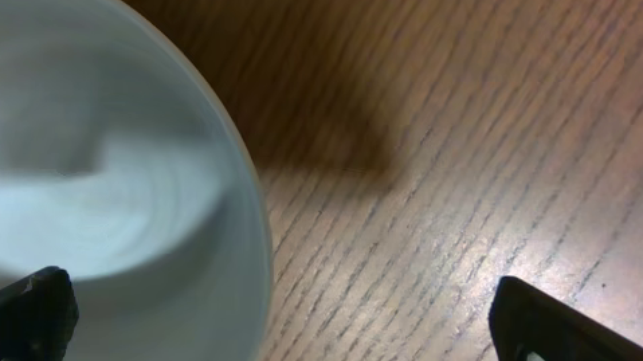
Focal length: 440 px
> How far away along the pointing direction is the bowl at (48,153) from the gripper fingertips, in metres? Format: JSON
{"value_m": 0.045}
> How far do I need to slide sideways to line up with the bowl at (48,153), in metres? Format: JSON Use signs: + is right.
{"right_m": -0.068}
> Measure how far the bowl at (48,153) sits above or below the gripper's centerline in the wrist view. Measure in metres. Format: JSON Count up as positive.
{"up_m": 0.016}
